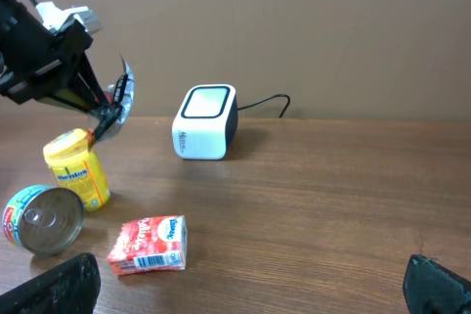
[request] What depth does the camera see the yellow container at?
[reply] approx. 15.0 in
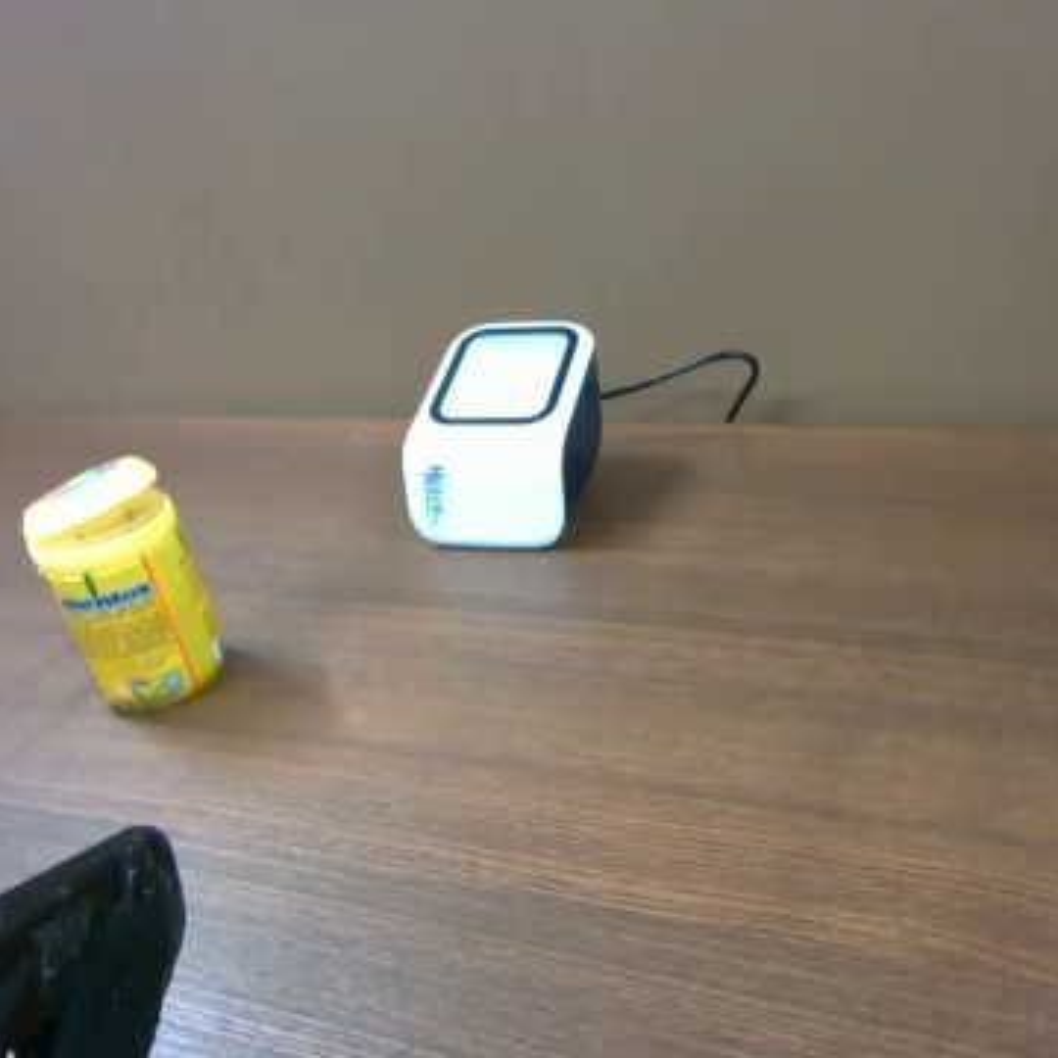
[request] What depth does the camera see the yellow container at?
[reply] approx. 15.1 in
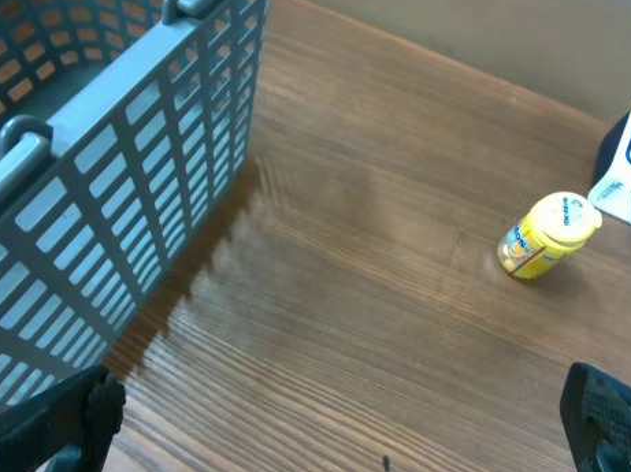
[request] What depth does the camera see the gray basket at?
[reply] approx. 8.2 in
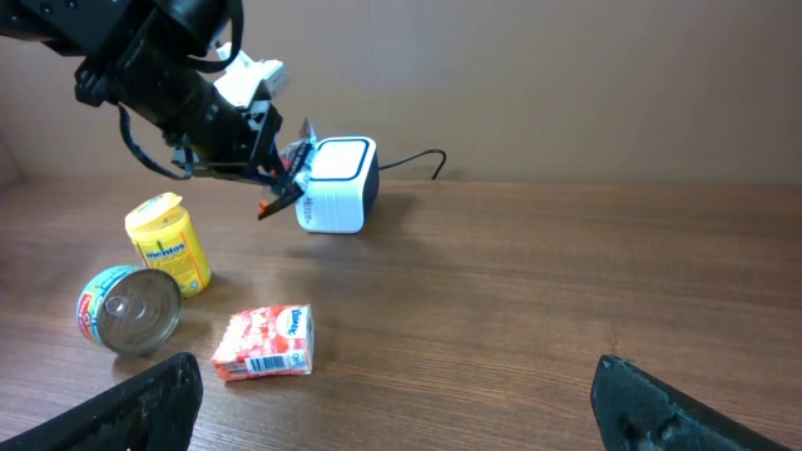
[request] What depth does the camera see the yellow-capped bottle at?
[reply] approx. 15.0 in
